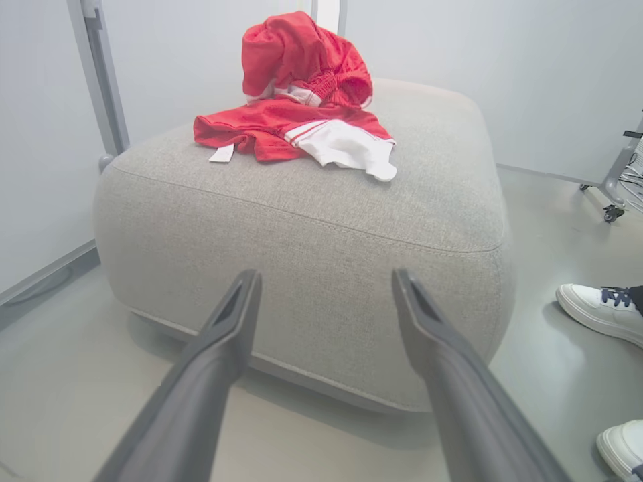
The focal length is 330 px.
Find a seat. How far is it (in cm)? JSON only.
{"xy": [305, 220], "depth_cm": 34.7}
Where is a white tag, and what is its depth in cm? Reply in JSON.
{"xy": [222, 154], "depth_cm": 40.5}
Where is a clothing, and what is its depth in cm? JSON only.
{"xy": [299, 114], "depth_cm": 41.2}
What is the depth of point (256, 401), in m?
0.527
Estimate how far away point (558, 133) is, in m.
1.251
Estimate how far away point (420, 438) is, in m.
0.503
